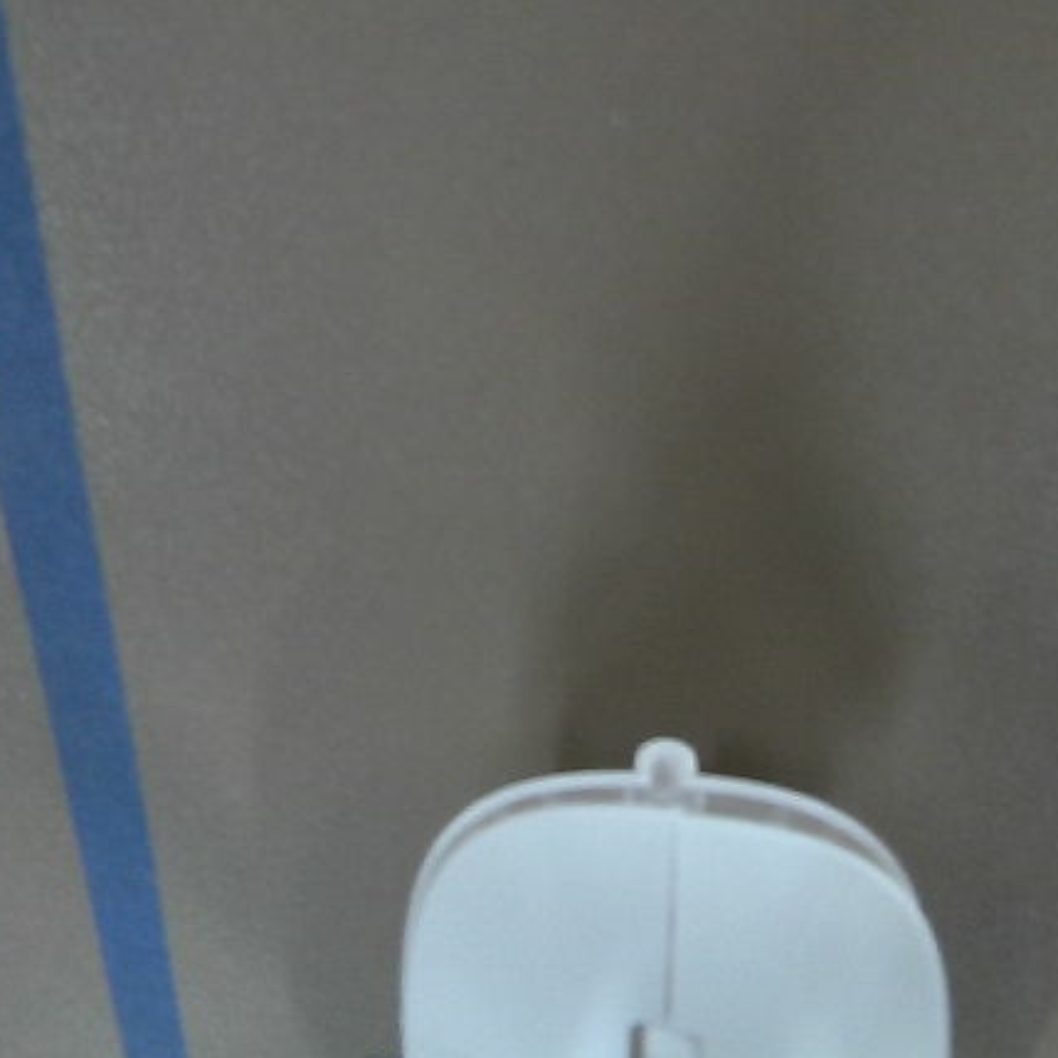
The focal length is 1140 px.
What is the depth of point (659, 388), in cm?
11.5
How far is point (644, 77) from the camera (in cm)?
10.0
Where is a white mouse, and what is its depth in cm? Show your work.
Location: (657, 921)
Edge pixels: (410, 911), (921, 911)
Apparent size = 921 − 410 = 511 px
Physical size ≈ 5.4 cm
Depth = focal length × physical size / apparent size = 1140 × 5.4 / 511 = 12.0 cm
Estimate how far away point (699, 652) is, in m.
0.13
